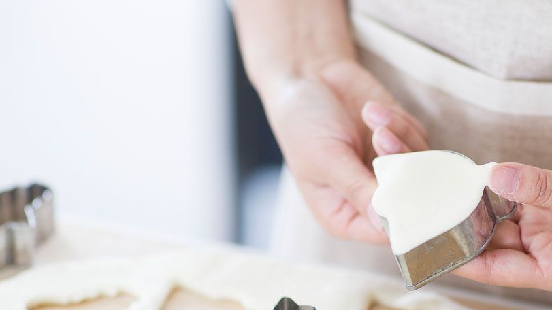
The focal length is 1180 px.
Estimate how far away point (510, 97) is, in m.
0.713
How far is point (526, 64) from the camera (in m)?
0.705
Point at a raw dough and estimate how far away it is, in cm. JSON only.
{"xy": [426, 194], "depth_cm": 61.1}
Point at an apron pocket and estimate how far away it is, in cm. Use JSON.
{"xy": [533, 90], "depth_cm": 70.8}
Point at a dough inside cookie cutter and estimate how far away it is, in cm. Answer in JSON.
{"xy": [429, 208], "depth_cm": 60.7}
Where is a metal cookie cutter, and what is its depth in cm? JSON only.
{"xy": [453, 241], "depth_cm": 60.9}
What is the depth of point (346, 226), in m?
0.724
